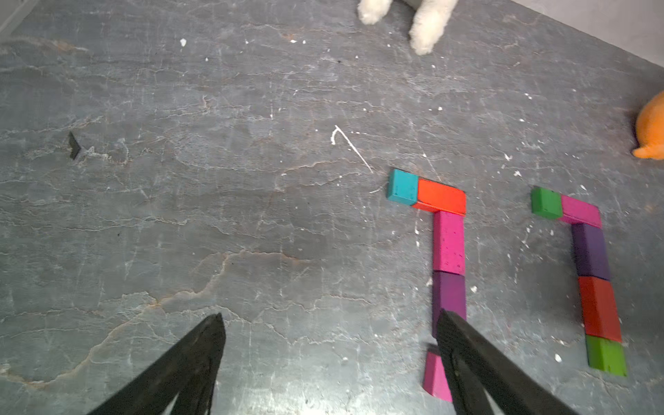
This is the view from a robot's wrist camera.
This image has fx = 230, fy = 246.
Which is farther from the spot the photo was taken from, point column 304, row 120 or point column 182, row 167?

Point column 304, row 120.

What distance is point column 218, row 356 from the camera at?

About 4 inches.

Determine whether point column 251, row 397 is positioned at a distance of less than 3.3 inches from the camera.

No.

